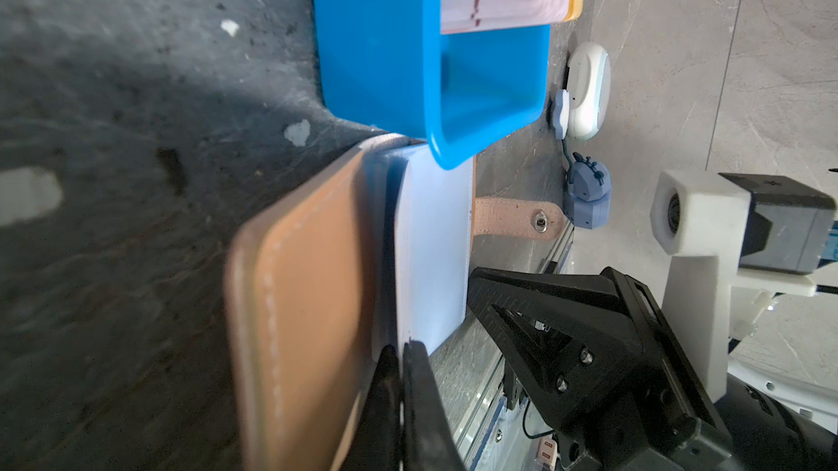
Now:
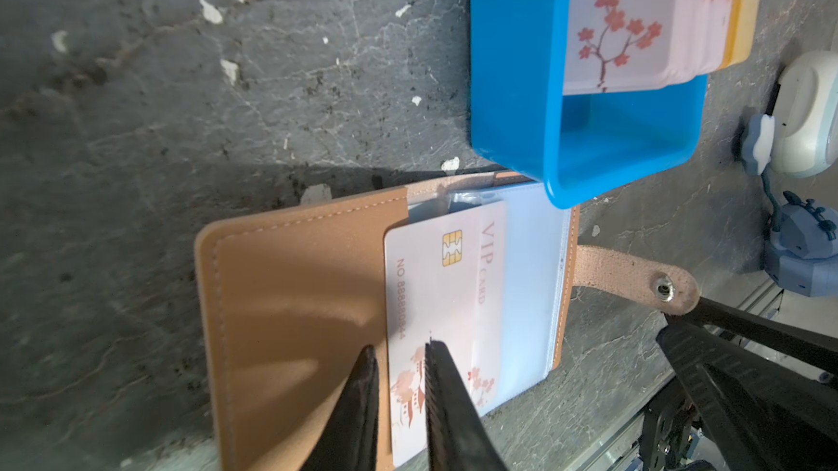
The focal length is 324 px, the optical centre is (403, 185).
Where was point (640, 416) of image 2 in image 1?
[502, 360]
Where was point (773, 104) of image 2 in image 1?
[566, 82]
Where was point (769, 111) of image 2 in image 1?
[564, 88]
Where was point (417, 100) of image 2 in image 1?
[230, 27]
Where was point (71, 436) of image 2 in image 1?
out of view
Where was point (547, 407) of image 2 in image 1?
hidden
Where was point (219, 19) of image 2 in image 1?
out of view
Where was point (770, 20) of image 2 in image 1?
hidden
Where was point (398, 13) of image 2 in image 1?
out of view
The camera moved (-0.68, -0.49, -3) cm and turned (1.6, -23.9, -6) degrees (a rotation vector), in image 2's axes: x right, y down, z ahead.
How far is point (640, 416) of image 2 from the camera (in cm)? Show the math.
Same point in image 1: (502, 360)
Lens distortion: small, but non-square pixels can throw off triangulation
Depth by eye ~ 26.4 cm
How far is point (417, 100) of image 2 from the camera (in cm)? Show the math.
Same point in image 1: (230, 27)
Lens distortion: small, but non-square pixels can throw off triangulation
Depth by eye ~ 10.8 cm
